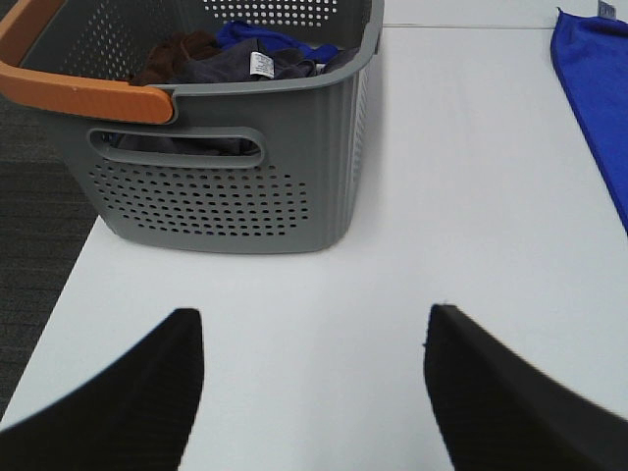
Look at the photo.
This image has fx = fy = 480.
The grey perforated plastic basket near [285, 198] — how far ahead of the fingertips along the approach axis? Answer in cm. 24.8 centimetres
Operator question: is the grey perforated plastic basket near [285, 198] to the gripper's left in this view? yes
